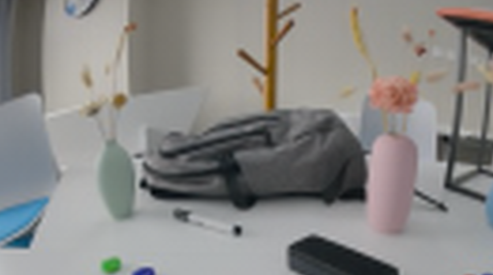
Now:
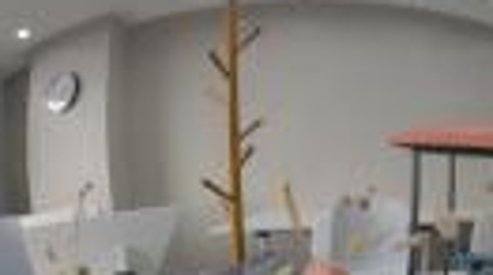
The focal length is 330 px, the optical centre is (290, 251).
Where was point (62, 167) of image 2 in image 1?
[79, 68]
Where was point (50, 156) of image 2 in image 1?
[68, 58]
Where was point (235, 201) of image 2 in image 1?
[269, 75]
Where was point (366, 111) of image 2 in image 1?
[397, 22]
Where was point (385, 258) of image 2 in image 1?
hidden
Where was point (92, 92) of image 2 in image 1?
out of view
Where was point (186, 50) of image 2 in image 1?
out of view
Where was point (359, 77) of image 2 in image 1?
out of view
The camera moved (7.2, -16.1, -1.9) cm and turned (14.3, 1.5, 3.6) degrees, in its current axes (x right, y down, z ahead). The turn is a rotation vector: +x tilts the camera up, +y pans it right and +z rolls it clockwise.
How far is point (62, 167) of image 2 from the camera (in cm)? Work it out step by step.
Same point in image 1: (79, 68)
Lens distortion: too large to triangulate
Estimated depth ≈ 220.2 cm
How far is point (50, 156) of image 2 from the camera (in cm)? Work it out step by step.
Same point in image 1: (68, 58)
Lens distortion: too large to triangulate
Estimated depth ≈ 217.3 cm
